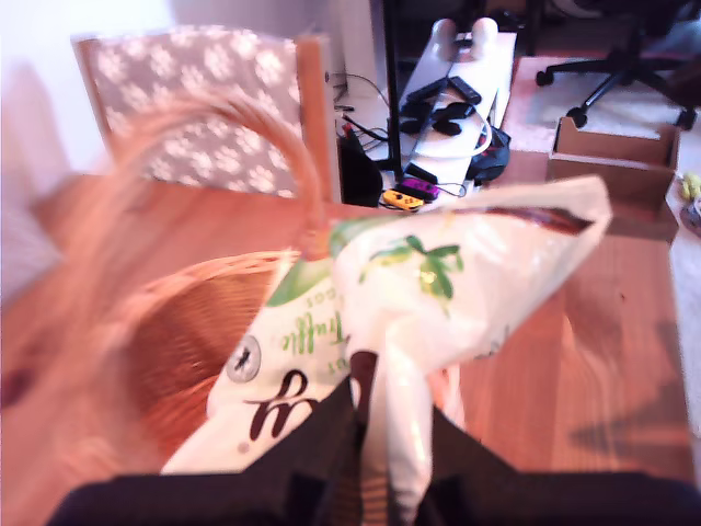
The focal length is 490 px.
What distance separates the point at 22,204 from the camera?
62.3cm

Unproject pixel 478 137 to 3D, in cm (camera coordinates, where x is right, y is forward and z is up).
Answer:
(27.3, 112.9, 29.9)

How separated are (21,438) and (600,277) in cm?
48.1

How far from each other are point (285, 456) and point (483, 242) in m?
0.067

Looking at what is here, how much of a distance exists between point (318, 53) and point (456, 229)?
0.403 meters

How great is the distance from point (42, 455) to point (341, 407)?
35.9 centimetres

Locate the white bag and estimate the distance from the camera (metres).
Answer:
(438, 292), 0.110 metres

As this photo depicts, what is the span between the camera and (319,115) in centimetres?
50.4

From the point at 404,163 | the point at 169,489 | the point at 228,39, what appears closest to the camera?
the point at 169,489

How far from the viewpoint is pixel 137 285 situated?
1.599ft

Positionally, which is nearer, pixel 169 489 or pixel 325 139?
pixel 169 489

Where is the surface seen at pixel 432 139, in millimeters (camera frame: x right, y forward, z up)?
(171, 1141, 298)

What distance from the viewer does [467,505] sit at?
0.056 meters

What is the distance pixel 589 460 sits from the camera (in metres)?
0.315

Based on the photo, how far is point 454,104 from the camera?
114.2cm

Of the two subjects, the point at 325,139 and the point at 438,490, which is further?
the point at 325,139

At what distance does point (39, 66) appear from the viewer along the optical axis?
2.021 feet

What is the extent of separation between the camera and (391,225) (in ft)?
0.414
